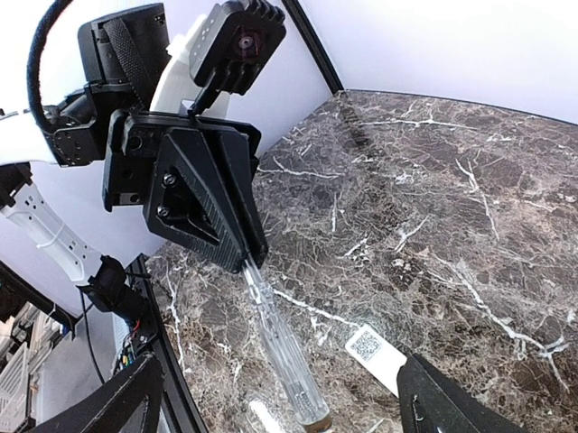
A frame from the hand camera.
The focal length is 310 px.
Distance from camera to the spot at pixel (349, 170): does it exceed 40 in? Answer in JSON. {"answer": false}
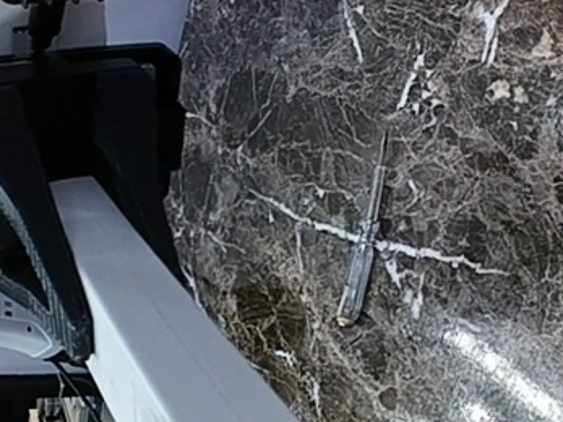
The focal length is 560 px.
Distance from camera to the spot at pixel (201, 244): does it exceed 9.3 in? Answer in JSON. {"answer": true}
